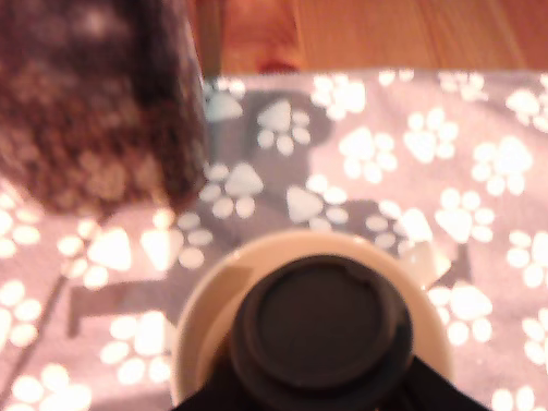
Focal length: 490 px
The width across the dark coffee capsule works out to 3.1 cm.
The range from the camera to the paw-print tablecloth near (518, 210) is 26.1 cm.
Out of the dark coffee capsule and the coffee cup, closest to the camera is the dark coffee capsule.
